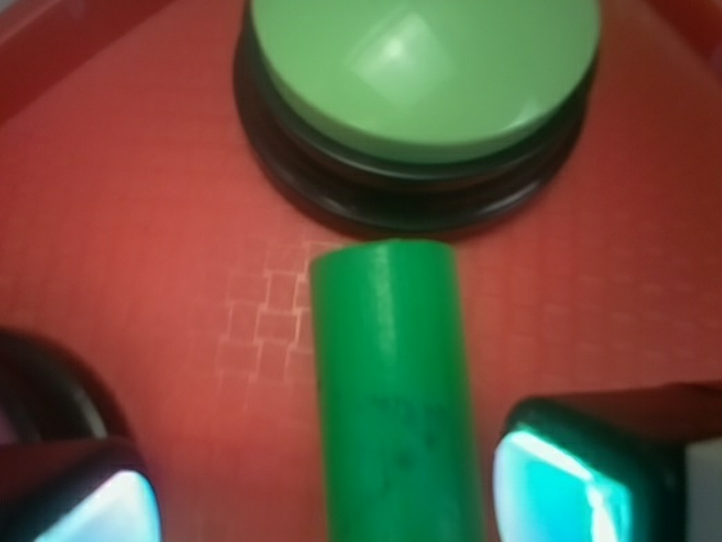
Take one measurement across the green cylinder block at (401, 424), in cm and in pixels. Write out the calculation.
Real size ≈ 2.8 cm
Endpoints: (322, 431), (473, 419)
Size in pixels = √((473 - 322)² + (431 - 419)²) = 151 px
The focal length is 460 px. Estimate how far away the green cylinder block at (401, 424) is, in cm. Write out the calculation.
Distance from the camera = focal length · real size / size in pixels = 460 · 2.8 / 151 = 8.5 cm
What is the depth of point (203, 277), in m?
0.115
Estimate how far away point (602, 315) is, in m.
0.112
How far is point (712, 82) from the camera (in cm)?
12.3
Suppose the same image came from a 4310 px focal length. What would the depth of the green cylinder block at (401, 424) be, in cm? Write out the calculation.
Distance from the camera = focal length · real size / size in pixels = 4310 · 2.8 / 151 = 79.9 cm
